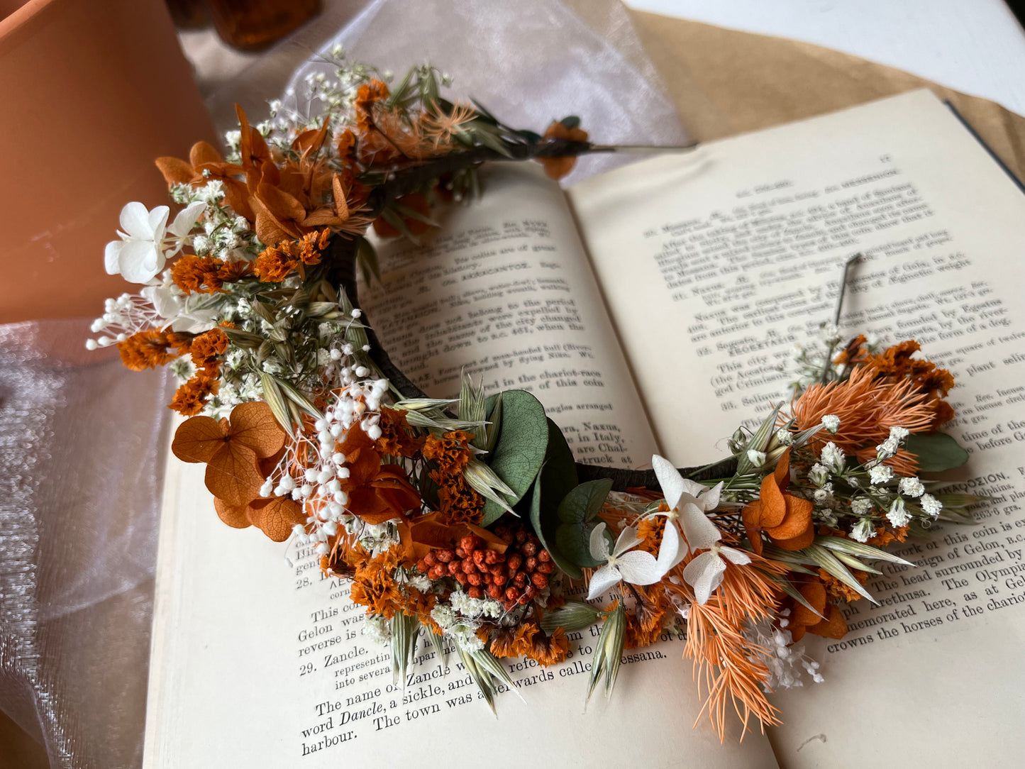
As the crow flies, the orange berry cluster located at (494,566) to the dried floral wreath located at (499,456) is 2.4 cm.
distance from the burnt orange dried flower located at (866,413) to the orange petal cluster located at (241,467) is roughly 14.2 cm
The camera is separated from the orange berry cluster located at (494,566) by 19.4 cm.
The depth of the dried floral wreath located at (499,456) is 20.2 cm.
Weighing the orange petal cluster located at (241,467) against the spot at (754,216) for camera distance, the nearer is the orange petal cluster located at (241,467).
